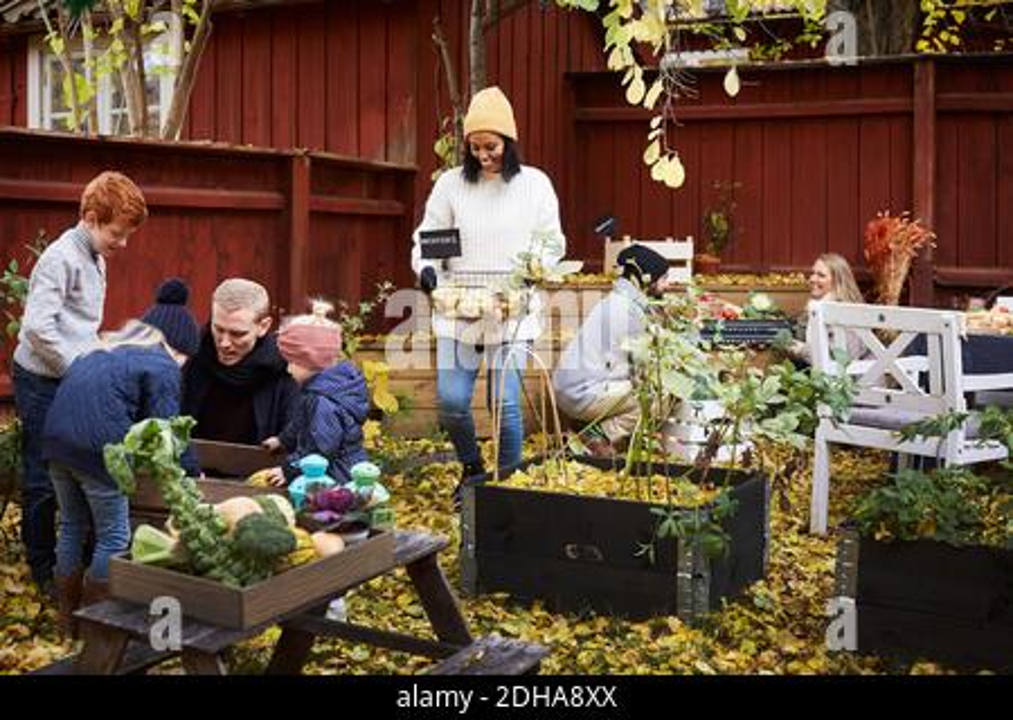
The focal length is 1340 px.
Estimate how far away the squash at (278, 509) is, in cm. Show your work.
Edges: (254, 496), (296, 521)
True span ≈ 11.4 cm
Span in the image = √((296 − 254)² + (521 − 496)²) = 49 px
Distance = focal length × true span ÷ span in the image = 1340 × 11.4 ÷ 49 = 311.8 cm
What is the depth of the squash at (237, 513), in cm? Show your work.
Edges: (220, 520), (253, 498)
True span ≈ 9.0 cm
Span in the image = √((253 − 220)² + (520 − 498)²) = 40 px
Distance = focal length × true span ÷ span in the image = 1340 × 9.0 ÷ 40 = 301.5 cm
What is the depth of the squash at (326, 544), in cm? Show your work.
Edges: (313, 544), (344, 544)
True span ≈ 7.2 cm
Span in the image = 344 − 313 = 31 px
Distance = focal length × true span ÷ span in the image = 1340 × 7.2 ÷ 31 = 311.2 cm
